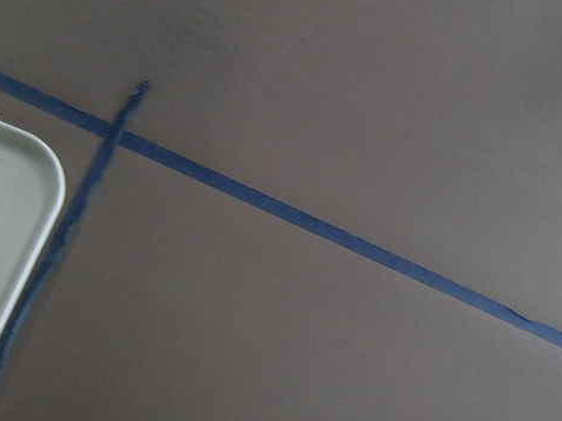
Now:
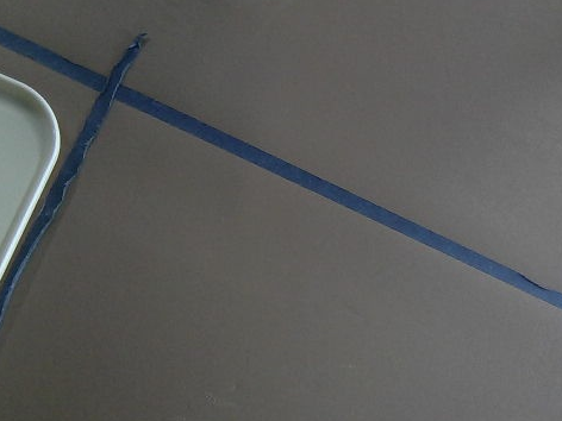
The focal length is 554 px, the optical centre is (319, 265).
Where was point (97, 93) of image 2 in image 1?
[101, 139]
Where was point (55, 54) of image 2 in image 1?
[58, 100]
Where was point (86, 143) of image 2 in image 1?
[89, 189]
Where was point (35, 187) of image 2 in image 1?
[40, 234]
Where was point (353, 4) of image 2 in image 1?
[349, 47]
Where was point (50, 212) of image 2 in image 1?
[53, 258]
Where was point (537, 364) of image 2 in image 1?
[522, 394]
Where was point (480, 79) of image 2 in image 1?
[471, 120]
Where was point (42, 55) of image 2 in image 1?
[45, 102]
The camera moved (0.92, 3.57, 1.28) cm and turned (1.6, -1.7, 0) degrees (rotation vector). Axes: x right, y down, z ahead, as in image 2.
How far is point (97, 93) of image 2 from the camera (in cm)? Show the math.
Match in image 1: (101, 139)
Lens distortion: small
Without the rotation = (101, 139) rotated by (-1.6, 1.7, 0) degrees = (121, 156)
Disparity in y = 156 − 93 = 63 px
Pixels from centre = 156 − 265 = -109 px
Depth = (focal length × move down − pixels from centre × move ahead) ÷ disparity = (554 × 3.57 − (-109) × 1.28) ÷ 63 = (1977.78 − (-139.52)) ÷ 63 = 2117.3 ÷ 63 = 33.6 cm
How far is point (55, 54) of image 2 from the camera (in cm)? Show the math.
Match in image 1: (58, 100)
Lens distortion: small
Without the rotation = (58, 100) rotated by (-1.6, 1.7, 0) degrees = (80, 119)
Disparity in y = 119 − 54 = 65 px
Pixels from centre = 119 − 265 = -146 px
Depth = (focal length × move down − pixels from centre × move ahead) ÷ disparity = (554 × 3.57 − (-146) × 1.28) ÷ 65 = (1977.78 − (-186.88)) ÷ 65 = 2164.66 ÷ 65 = 33.3 cm
